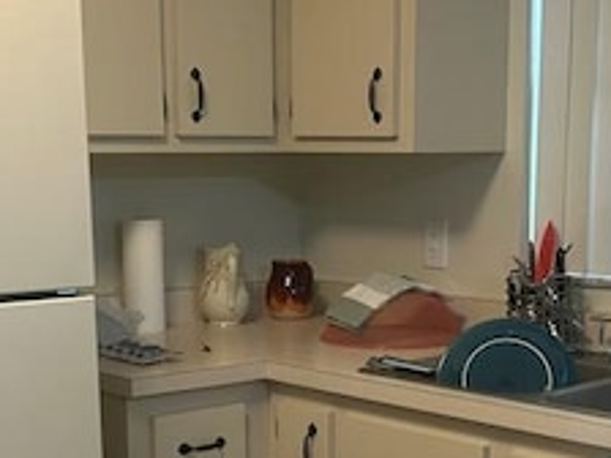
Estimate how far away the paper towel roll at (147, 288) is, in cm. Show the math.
Opposite edges: (141, 219), (145, 342)
Actual size ≈ 29.3 cm
Apparent size = √((145 - 141)² + (342 - 219)²) = 123 px
Focal length ≈ 1350 px
Depth = focal length · actual size / apparent size = 1350 · 29.3 / 123 = 321.6 cm
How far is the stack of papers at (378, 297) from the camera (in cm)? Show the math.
Opposite edges: (326, 318), (429, 287)
Actual size ≈ 24.7 cm
Apparent size = √((429 - 326)² + (318 - 287)²) = 108 px
Depth = focal length · actual size / apparent size = 1350 · 24.7 / 108 = 308.8 cm
